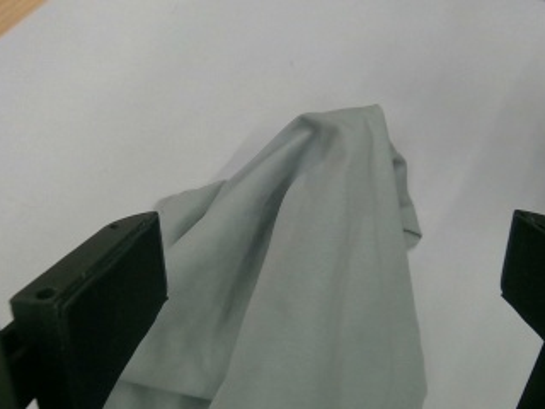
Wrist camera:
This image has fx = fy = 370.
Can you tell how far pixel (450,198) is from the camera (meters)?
0.278 meters
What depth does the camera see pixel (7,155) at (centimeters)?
29.6 centimeters
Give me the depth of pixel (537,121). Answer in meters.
0.298 meters
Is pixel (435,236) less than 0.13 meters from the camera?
No
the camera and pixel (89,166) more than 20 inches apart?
No
